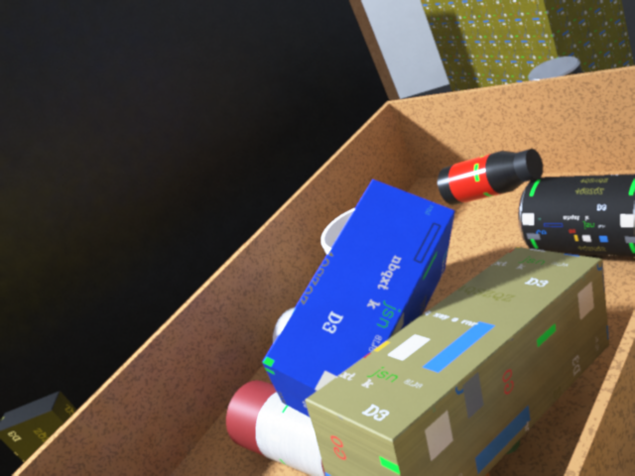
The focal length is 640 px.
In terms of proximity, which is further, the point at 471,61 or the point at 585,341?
the point at 471,61

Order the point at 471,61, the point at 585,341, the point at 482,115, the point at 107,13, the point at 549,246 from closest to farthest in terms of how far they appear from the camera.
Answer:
the point at 585,341, the point at 549,246, the point at 482,115, the point at 107,13, the point at 471,61

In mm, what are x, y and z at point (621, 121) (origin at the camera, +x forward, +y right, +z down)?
(658, 315, -121)

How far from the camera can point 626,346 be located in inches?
13.96

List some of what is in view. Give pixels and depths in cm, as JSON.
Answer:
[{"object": "box", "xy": [361, 291], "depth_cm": 42.3}, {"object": "bottle", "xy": [488, 176], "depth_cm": 62.3}]

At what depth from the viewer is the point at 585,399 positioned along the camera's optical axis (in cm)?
47.8

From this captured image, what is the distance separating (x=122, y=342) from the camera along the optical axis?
1083 millimetres

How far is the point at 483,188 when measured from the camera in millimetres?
634

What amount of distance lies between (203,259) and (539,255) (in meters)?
0.748

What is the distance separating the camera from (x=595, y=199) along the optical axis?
1.823 ft

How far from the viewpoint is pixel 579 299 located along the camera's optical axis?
16.40 inches

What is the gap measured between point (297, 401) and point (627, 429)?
8.24 inches

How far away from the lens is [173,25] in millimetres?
988

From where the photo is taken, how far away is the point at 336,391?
0.356 m

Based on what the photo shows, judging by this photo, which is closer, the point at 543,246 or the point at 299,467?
the point at 299,467

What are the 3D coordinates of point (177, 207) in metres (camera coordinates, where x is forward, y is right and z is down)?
(1.067, -0.236, -0.051)

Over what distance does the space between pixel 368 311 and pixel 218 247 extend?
2.415 feet

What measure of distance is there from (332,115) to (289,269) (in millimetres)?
525
